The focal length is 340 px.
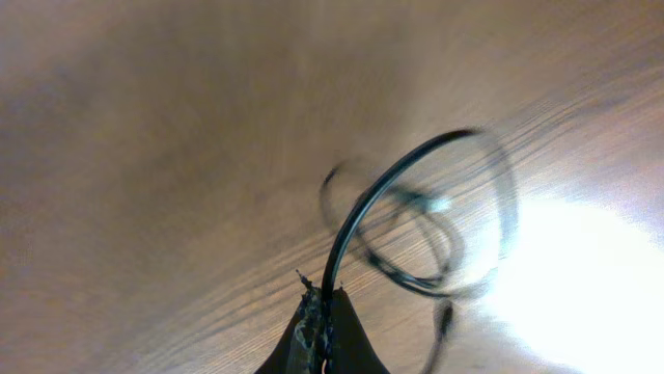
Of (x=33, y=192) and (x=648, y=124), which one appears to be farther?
(x=648, y=124)

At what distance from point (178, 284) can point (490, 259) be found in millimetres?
256

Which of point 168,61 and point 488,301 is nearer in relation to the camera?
point 168,61

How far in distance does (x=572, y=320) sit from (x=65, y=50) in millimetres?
467

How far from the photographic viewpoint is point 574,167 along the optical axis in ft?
0.92

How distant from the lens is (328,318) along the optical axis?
0.07 meters

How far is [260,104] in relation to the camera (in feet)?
0.87

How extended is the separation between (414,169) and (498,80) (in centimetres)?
10.0

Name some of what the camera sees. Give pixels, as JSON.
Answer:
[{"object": "cord", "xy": [348, 222]}]

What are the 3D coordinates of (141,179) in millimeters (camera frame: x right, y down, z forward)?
(-150, -7, 262)

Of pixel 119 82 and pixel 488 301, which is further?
pixel 488 301

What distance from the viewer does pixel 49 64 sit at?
0.834 feet

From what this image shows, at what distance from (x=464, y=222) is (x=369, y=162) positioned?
9.3cm

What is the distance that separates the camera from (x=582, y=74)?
10.90 inches

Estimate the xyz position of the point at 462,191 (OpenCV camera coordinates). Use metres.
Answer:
(0.107, 0.003, 0.277)

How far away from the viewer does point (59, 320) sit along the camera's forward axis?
26.5 cm

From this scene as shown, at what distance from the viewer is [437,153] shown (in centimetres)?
27.4

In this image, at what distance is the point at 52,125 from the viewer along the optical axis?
0.26 m
